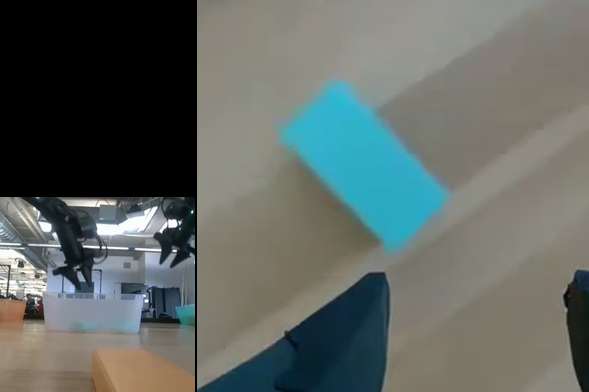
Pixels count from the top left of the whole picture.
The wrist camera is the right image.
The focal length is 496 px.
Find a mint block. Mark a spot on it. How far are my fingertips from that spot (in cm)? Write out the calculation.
Where the fingertips would meet: at (471, 301), depth ≈ 11.0 cm
Mint block: at (363, 164), depth ≈ 18.8 cm
Ahead = object depth - fingertip depth = 18.8 - 11.0 = 7.8 cm
Right of the fingertips ≈ -3.3 cm
Down from the fingertips ≈ -3.8 cm
Distance = sqrt(ahead^2 + right^2 + down^2) = sqrt(7.8^2 + (-3.3)^2 + (-3.8)^2) = 9.3 cm
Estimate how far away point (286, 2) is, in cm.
20.8
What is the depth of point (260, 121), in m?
0.21
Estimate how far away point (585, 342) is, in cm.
8.9
